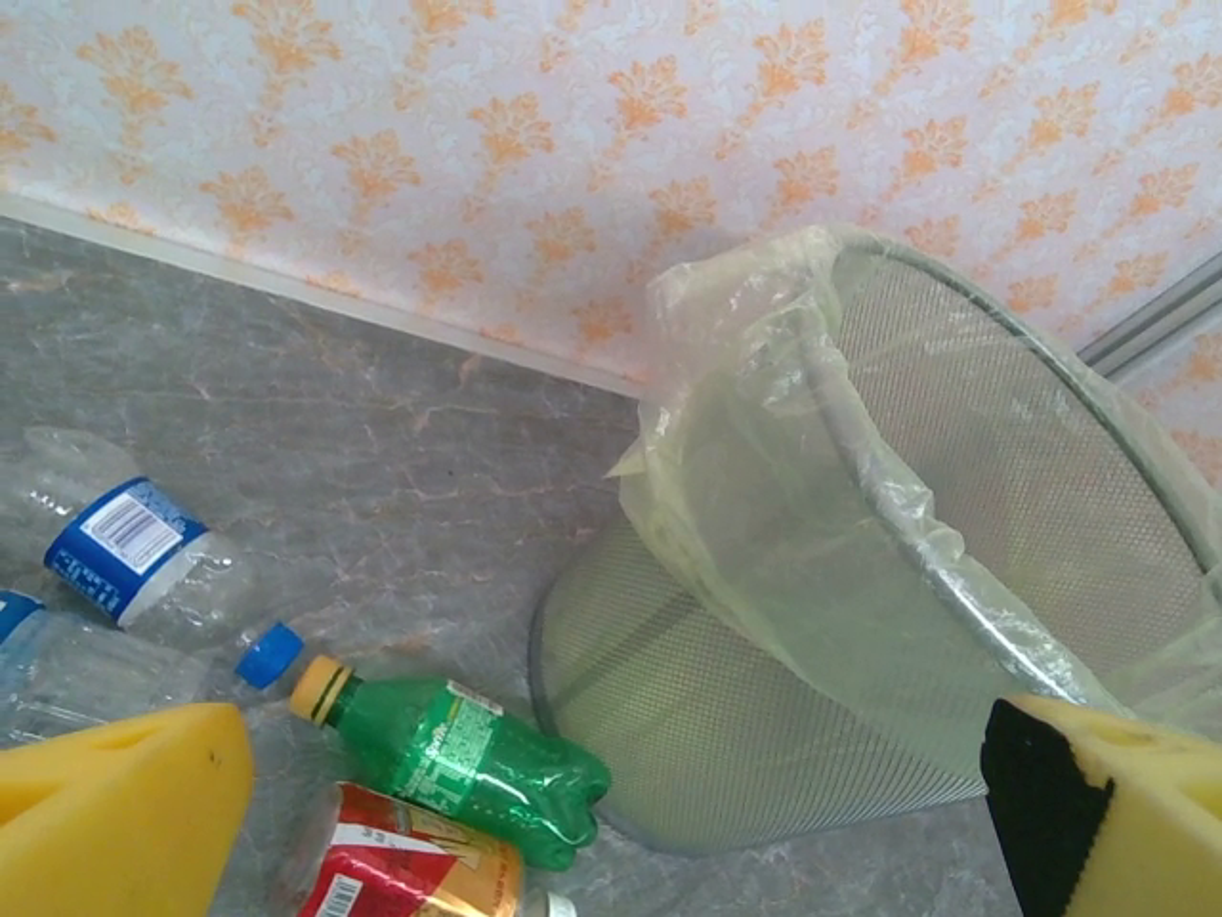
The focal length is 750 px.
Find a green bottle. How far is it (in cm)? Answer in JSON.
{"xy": [468, 755], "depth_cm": 35.2}
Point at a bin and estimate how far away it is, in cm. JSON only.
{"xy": [766, 717], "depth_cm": 32.1}
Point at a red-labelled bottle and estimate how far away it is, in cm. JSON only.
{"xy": [411, 870], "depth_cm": 30.9}
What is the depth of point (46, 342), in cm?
42.3
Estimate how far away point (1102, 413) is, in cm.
40.8
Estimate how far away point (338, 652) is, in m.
0.41
